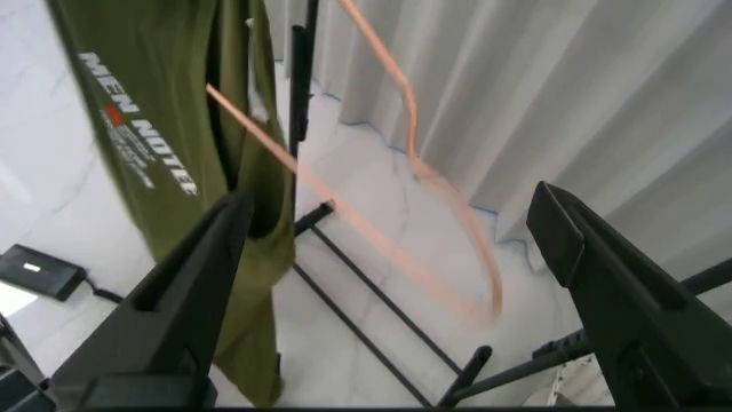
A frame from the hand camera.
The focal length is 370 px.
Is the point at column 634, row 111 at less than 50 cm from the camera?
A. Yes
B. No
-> B
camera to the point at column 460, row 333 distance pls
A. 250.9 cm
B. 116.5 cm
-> B
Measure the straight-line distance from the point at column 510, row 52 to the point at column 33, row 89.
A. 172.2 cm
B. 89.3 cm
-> A
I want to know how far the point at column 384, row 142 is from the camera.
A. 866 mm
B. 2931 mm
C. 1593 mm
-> C
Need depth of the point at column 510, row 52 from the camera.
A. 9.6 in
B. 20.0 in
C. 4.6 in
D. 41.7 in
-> D
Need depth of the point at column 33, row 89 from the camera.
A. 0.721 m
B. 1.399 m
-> B
